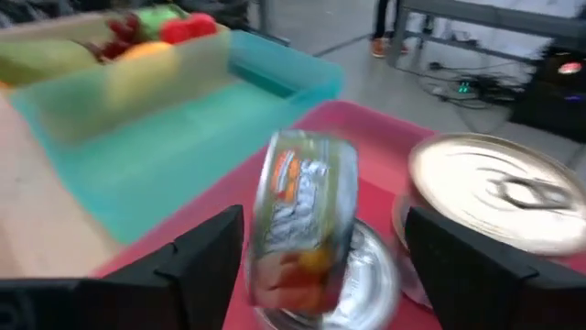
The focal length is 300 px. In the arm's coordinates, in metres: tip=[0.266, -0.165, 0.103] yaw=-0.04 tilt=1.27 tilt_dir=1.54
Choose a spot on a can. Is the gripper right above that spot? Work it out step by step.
Can: pixel (302, 220)
Going straight down, the gripper lands at: (323, 216)
Gap right in the picture ≈ -0.007 m
Gap up in the picture ≈ -0.004 m
Picture right, in the arm's axes = (cos(yaw), sin(yaw)) = (cos(-0.04), sin(-0.04)) = (0.999, -0.040)
Picture up, in the arm's axes = (-sin(yaw), cos(yaw)) = (0.040, 0.999)
Move = gap right × picture right + gap up × picture up = -0.007 × (0.999, -0.040) + (-0.004) × (0.040, 0.999) = (-0.007, -0.004) m
Target = tip + move = (0.266, -0.165) + (-0.007, -0.004) = (0.259, -0.169) m
Length of the move = √((-0.007)² + (-0.004)²) = 0.008 m
Lined up (within 0.02 m)? 0.008 < 0.02, so yes
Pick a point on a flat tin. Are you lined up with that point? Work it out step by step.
Flat tin: pixel (367, 284)
Going straight down, the gripper lands at: (323, 216)
Gap right in the picture ≈ 0.028 m
Gap up in the picture ≈ 0.012 m, ignoring height (the point only appears below the landing spot because of the viewpoint)
Picture right, in the arm's axes = (cos(yaw), sin(yaw)) = (cos(-0.04), sin(-0.04)) = (0.999, -0.040)
Picture up, in the arm's axes = (-sin(yaw), cos(yaw)) = (0.040, 0.999)
Move = gap right × picture right + gap up × picture up = 0.028 × (0.999, -0.040) + 0.012 × (0.040, 0.999) = (0.028, 0.011) m
Target = tip + move = (0.266, -0.165) + (0.028, 0.011) = (0.294, -0.154) m
Length of the move = √(0.028² + 0.011²) = 0.030 m
Lined up (within 0.02 m)? 0.030 ≥ 0.02, so no
